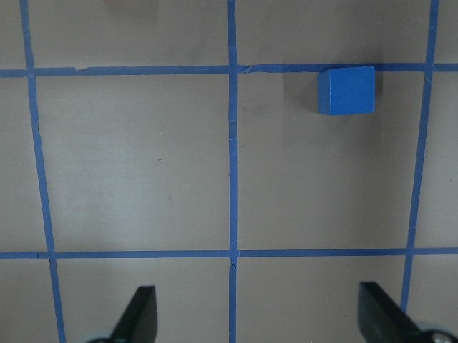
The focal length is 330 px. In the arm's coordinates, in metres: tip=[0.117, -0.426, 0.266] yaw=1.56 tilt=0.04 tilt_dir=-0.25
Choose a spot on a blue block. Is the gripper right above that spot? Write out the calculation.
Blue block: at (346, 88)
Going straight down, the gripper lands at: (242, 187)
Error right in the image ≈ 0.111 m
Error up in the image ≈ 0.117 m
Image right, in the arm's axes = (cos(yaw), sin(yaw)) = (cos(1.56), sin(1.56)) = (0.011, 1.000)
Image up, in the arm's axes = (-sin(yaw), cos(yaw)) = (-1.000, 0.011)
Move = error right * image right + error up * image up = 0.111 * (0.011, 1.000) + 0.117 * (-1.000, 0.011) = (-0.116, 0.112) m
Goal = tip + move = (0.117, -0.426) + (-0.116, 0.112) = (0.001, -0.314) m
Length of the move = sqrt((-0.116)^2 + 0.112^2) = 0.161 m
Lined up (within 0.02 m)? 0.161 >= 0.02, so no
